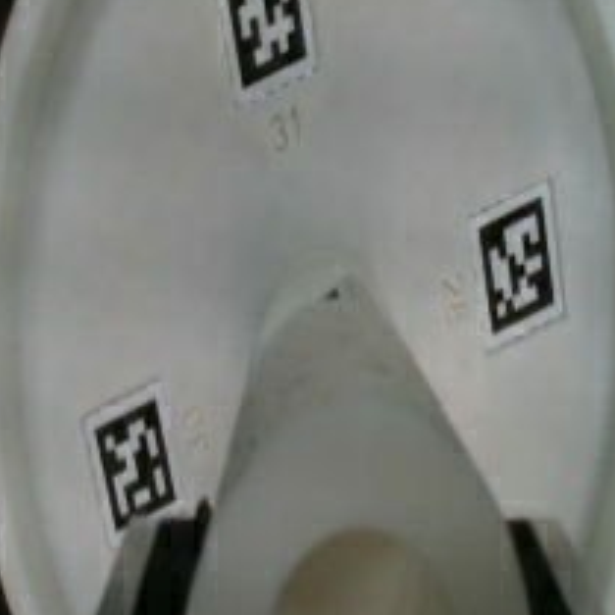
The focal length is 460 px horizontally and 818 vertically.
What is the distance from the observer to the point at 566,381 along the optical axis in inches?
5.82

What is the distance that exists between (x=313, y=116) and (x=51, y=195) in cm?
8.0

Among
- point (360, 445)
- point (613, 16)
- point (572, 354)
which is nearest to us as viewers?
point (360, 445)

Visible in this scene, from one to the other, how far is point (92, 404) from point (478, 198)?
126 millimetres

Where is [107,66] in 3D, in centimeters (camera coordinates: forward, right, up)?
(13.9, -5.9, 4.0)

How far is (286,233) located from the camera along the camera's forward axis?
5.62 inches

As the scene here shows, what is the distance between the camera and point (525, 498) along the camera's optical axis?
6.02 inches

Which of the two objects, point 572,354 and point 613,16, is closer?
point 613,16

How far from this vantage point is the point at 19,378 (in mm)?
144

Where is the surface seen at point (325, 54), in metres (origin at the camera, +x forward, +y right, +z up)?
(0.136, 0.005, 0.042)

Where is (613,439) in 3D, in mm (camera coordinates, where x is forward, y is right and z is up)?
(146, 97, -24)

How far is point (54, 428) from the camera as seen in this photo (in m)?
0.150

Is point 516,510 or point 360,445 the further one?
point 516,510

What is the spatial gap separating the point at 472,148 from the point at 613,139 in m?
0.040

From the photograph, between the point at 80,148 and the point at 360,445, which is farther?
the point at 80,148

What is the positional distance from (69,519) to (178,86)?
0.283ft

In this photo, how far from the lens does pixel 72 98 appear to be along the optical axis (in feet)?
0.455

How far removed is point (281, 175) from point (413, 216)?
0.041 meters

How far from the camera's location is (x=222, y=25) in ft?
0.448

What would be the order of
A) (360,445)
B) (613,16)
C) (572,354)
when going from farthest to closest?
(572,354), (613,16), (360,445)

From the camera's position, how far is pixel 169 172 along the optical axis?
0.465 ft

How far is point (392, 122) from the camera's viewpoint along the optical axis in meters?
0.138
